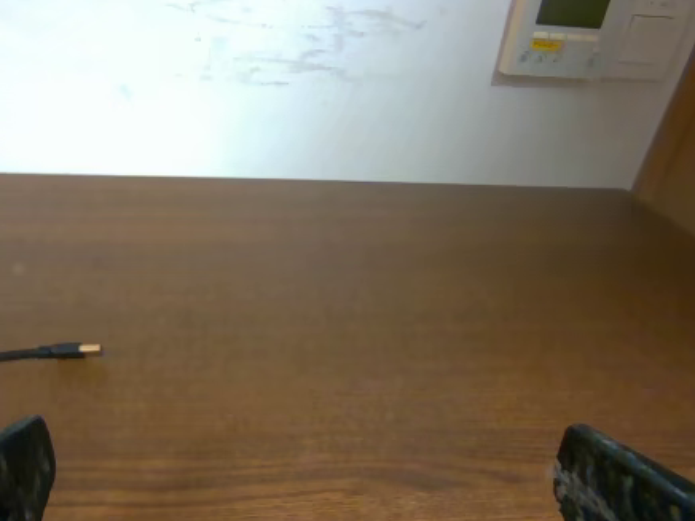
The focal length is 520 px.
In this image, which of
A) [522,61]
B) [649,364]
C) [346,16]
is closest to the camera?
[649,364]

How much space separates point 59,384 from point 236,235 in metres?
0.229

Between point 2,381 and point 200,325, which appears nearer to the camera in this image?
point 2,381

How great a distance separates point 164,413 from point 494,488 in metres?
0.197

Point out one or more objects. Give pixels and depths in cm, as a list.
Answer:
- wall control panel (595,27): 59.2 cm

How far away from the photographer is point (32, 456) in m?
0.085

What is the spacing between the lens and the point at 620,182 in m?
0.736

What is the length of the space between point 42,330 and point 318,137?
0.371 m

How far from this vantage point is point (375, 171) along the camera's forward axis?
2.136 feet

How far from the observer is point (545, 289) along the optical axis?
49.2cm

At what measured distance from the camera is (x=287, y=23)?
1.753 feet

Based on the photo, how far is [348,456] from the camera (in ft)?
0.981

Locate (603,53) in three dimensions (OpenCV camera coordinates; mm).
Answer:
(290, -237, 613)

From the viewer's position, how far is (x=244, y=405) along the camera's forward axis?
321 millimetres

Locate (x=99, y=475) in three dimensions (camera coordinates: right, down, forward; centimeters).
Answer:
(-13.2, 11.5, 26.4)

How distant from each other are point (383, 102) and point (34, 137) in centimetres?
39.2

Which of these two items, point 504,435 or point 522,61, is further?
point 522,61

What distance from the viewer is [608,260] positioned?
55.6cm
